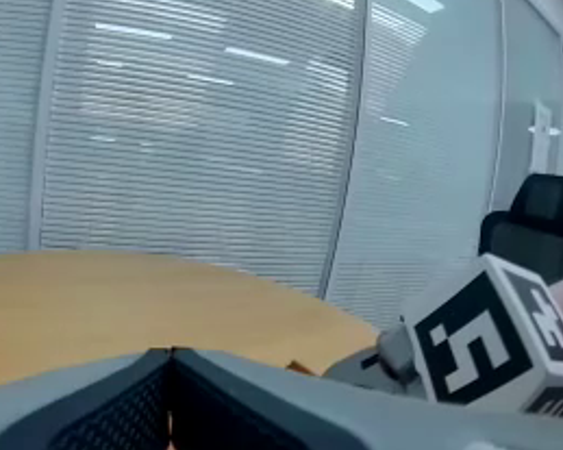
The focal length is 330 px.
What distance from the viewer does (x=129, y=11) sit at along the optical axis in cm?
80.6

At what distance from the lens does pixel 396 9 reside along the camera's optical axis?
1.324 m

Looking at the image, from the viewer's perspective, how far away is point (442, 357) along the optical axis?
0.534 ft

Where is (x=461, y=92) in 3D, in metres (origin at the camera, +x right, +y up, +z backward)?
(0.972, 0.653, -1.641)

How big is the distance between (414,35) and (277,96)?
0.808 m

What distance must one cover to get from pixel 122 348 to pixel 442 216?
1675 millimetres

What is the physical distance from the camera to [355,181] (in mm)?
1373

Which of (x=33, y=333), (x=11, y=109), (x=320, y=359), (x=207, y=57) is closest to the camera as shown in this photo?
(x=33, y=333)

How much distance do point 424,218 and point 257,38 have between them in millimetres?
1158

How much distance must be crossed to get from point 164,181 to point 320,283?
784 mm

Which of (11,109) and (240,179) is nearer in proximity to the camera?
(11,109)

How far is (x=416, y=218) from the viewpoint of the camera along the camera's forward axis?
1.619 metres

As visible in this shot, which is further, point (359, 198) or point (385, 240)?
point (385, 240)

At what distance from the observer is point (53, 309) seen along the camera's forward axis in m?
0.484

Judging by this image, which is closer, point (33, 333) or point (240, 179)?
point (33, 333)

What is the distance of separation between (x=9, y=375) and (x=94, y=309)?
22.7 centimetres

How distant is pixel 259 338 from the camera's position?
1.984ft

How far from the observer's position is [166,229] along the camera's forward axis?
3.392 ft

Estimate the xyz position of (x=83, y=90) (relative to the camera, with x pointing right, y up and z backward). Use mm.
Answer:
(-570, 404, -798)

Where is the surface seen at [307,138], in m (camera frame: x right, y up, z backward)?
(0.104, 0.320, -1.222)

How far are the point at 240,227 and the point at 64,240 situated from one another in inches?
23.72

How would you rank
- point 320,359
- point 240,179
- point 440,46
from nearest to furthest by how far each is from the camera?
1. point 320,359
2. point 240,179
3. point 440,46

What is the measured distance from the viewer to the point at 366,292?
5.133ft
